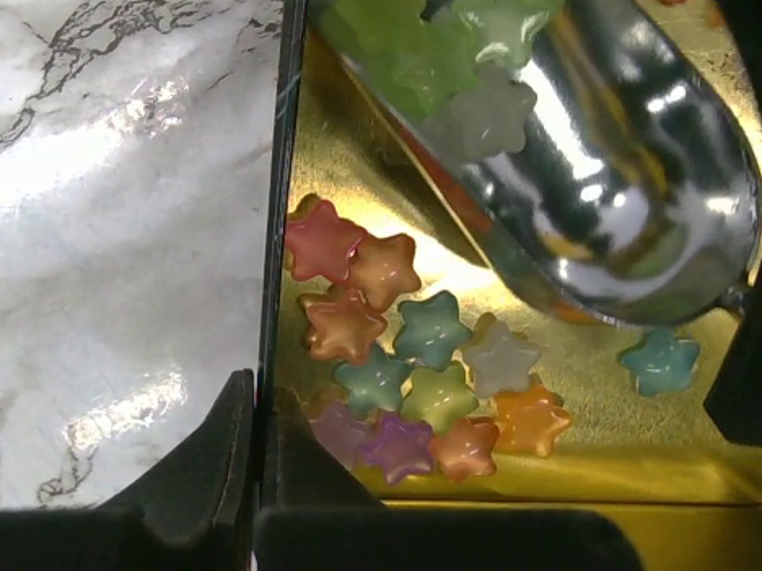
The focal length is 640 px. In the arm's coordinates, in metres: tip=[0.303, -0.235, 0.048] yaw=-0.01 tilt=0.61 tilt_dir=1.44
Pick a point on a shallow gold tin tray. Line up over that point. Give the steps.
Shallow gold tin tray: pixel (717, 516)
Where the gripper would land: (270, 375)
Gap right in the image ≈ 0.126 m
Gap up in the image ≈ -0.044 m
Image right, in the arm's axes = (cos(yaw), sin(yaw)) = (cos(-0.01), sin(-0.01)) = (1.000, -0.010)
Image up, in the arm's axes = (-sin(yaw), cos(yaw)) = (0.010, 1.000)
Move = gap right × image right + gap up × image up = 0.126 × (1.000, -0.010) + (-0.044) × (0.010, 1.000) = (0.126, -0.045) m
Target = tip + move = (0.303, -0.235) + (0.126, -0.045) = (0.429, -0.280) m
Length of the move = √(0.126² + (-0.045)²) = 0.134 m
Already lined up (within 0.02 m)? 0.134 ≥ 0.02, so no
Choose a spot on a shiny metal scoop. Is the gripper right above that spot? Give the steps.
Shiny metal scoop: pixel (624, 215)
Where the gripper would land: (270, 375)
Gap right in the image ≈ 0.069 m
Gap up in the image ≈ 0.045 m
Image right, in the arm's axes = (cos(yaw), sin(yaw)) = (cos(-0.01), sin(-0.01)) = (1.000, -0.010)
Image up, in the arm's axes = (-sin(yaw), cos(yaw)) = (0.010, 1.000)
Move = gap right × image right + gap up × image up = 0.069 × (1.000, -0.010) + 0.045 × (0.010, 1.000) = (0.069, 0.044) m
Target = tip + move = (0.303, -0.235) + (0.069, 0.044) = (0.372, -0.191) m
Length of the move = √(0.069² + 0.044²) = 0.082 m
Lined up (within 0.02 m)? 0.082 ≥ 0.02, so no
